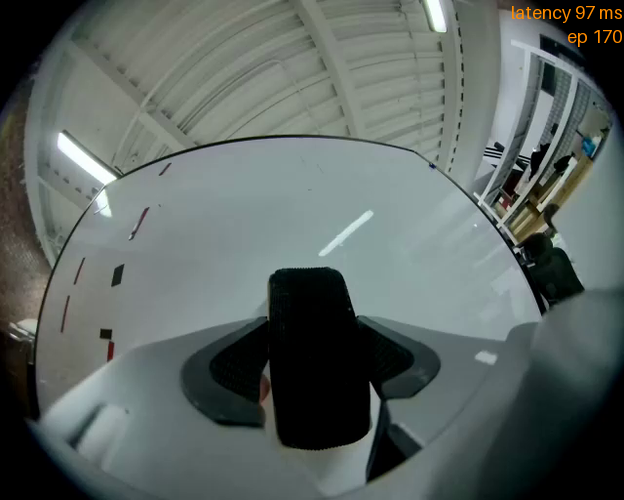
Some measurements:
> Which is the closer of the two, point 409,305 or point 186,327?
point 186,327
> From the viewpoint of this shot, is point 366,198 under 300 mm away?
Yes
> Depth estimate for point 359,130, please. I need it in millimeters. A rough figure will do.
1244
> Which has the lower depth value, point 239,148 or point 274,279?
point 274,279
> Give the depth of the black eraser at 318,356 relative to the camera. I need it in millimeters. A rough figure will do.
88
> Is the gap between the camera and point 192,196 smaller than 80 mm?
No
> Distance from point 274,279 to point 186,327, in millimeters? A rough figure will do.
88
